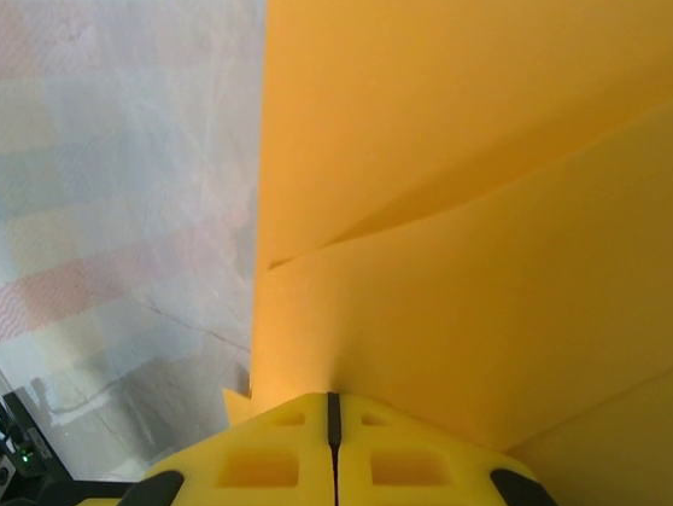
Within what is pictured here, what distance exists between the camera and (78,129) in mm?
143

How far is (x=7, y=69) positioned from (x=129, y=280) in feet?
0.316

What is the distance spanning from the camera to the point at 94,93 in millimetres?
127

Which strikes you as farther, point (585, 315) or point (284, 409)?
point (284, 409)

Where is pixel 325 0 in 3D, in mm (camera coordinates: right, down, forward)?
(-2, -36, 66)

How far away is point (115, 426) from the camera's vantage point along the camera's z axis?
9.04 inches

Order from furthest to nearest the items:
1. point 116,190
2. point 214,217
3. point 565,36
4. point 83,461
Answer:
point 83,461 > point 116,190 > point 214,217 > point 565,36

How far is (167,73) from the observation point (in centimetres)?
9.9

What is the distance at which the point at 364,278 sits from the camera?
0.258 feet

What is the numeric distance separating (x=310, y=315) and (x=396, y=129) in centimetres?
4.1

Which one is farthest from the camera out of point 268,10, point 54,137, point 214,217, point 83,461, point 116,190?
point 83,461

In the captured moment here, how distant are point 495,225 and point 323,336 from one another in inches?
1.63

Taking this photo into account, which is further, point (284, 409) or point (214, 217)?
point (214, 217)

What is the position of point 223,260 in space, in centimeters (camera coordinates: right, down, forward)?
(-2.6, 0.2, 10.9)

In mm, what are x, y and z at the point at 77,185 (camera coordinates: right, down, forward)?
(-88, -23, 159)

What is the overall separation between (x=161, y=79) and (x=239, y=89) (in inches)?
1.10

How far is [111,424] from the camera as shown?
0.760ft

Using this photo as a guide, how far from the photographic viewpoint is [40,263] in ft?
0.754

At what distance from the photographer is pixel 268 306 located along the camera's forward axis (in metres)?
0.101

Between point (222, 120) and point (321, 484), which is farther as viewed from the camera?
point (222, 120)

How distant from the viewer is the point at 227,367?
0.125 meters

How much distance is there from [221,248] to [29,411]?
43.9cm
